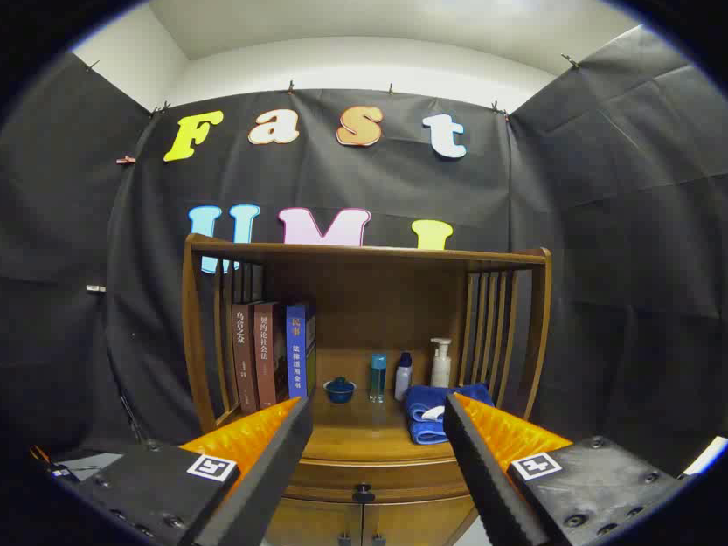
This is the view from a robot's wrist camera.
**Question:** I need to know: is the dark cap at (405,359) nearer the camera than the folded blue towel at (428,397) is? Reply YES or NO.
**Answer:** NO

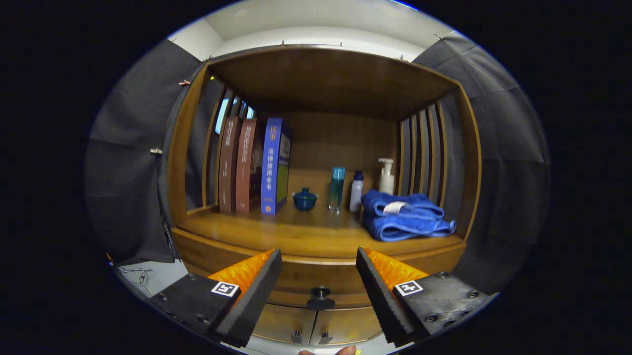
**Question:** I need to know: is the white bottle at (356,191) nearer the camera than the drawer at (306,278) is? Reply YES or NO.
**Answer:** NO

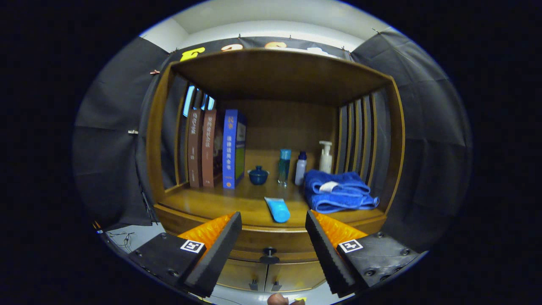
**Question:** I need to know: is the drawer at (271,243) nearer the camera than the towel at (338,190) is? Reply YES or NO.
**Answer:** YES

